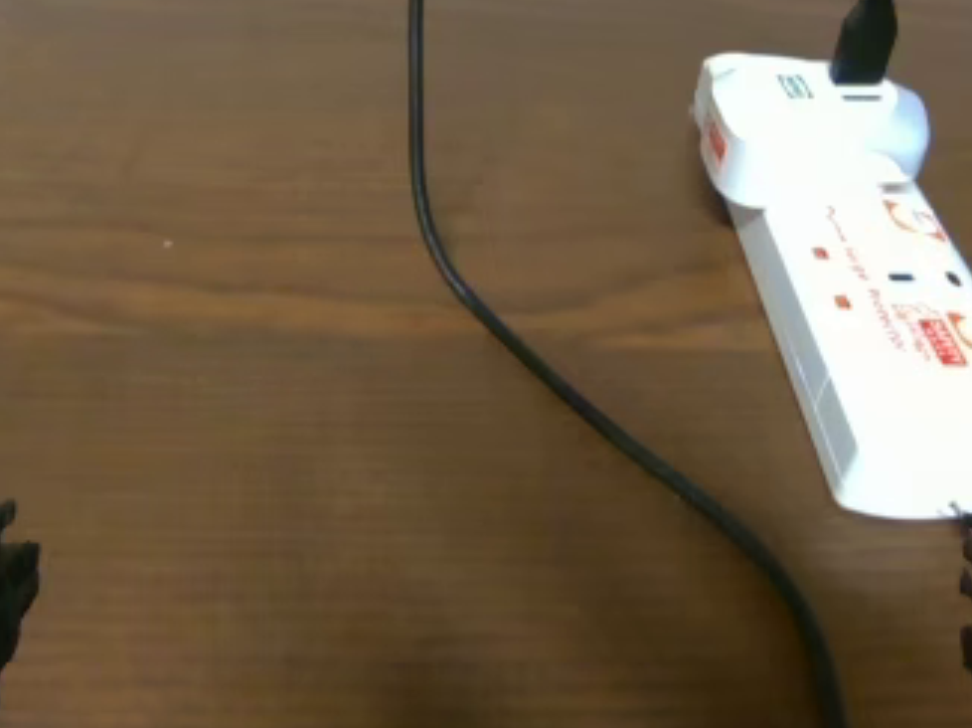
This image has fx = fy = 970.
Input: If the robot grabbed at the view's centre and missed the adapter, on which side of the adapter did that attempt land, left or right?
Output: left
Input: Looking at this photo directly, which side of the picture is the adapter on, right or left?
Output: right
